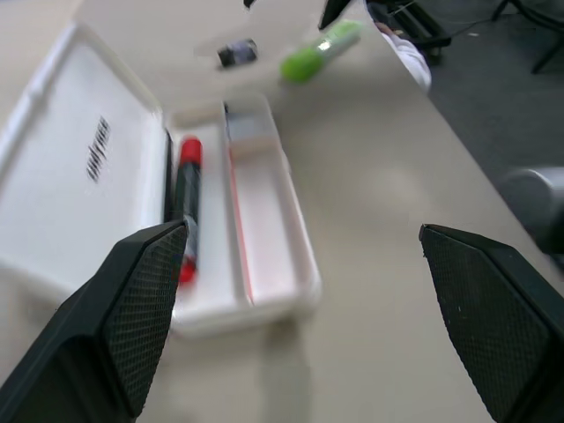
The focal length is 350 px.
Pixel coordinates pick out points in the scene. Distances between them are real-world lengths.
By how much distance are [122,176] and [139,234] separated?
0.146m

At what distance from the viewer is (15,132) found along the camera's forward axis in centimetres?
14.7

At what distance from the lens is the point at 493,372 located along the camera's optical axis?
0.069m

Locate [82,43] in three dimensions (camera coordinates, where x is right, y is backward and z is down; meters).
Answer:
(-0.132, -0.228, -0.113)

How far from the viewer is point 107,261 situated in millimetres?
71

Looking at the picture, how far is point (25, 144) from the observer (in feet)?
0.499

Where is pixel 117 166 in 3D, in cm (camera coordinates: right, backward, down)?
(-10.1, -21.4, -2.9)

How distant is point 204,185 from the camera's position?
0.807 feet

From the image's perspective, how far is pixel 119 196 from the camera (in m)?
0.203

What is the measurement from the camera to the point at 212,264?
205 mm

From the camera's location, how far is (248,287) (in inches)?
7.45

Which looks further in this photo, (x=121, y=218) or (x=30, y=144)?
(x=121, y=218)

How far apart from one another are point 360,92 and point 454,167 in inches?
4.35

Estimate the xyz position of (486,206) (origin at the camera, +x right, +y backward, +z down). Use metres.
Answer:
(0.130, -0.219, -0.004)

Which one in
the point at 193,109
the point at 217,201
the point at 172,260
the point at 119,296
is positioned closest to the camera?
the point at 119,296

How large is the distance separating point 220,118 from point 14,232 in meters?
0.195

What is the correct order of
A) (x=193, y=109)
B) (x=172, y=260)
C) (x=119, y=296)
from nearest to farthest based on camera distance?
1. (x=119, y=296)
2. (x=172, y=260)
3. (x=193, y=109)

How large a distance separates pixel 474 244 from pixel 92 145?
0.199 m

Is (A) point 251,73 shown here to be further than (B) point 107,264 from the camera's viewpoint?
Yes

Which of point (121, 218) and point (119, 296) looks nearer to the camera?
point (119, 296)

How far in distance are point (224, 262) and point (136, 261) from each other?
0.136m

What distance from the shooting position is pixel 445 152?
0.253 metres

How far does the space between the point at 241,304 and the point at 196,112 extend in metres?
0.186
